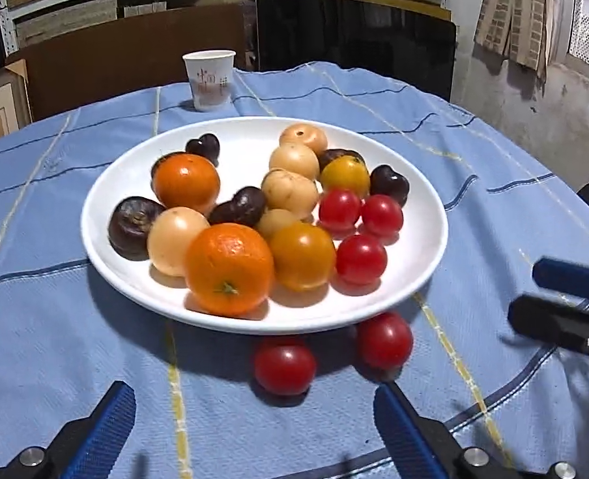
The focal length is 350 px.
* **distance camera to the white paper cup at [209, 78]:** 0.430 meters
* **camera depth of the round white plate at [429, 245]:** 0.214 meters
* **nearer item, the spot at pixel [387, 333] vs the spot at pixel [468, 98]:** the spot at pixel [387, 333]
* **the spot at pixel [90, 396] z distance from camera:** 0.142 meters
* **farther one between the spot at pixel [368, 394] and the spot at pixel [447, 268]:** the spot at pixel [447, 268]
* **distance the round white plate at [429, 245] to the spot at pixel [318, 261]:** 0.081 meters
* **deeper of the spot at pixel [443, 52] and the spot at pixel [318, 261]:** the spot at pixel [443, 52]
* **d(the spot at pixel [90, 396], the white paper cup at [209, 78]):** 0.417 meters
